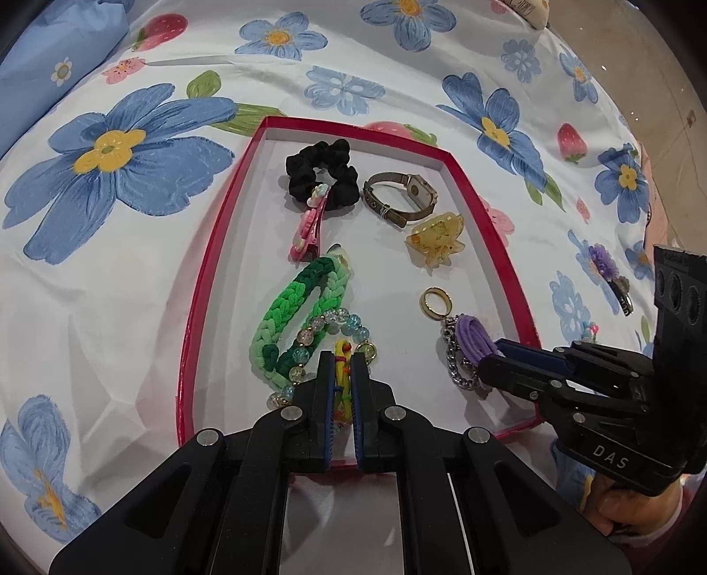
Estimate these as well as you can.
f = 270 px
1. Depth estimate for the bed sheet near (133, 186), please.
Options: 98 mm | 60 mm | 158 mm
158 mm
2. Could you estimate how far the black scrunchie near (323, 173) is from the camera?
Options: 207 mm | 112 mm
207 mm
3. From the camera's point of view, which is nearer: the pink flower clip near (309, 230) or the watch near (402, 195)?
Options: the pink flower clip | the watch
the pink flower clip
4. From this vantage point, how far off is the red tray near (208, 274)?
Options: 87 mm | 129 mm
129 mm
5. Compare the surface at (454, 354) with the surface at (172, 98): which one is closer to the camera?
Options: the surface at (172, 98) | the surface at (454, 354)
the surface at (454, 354)
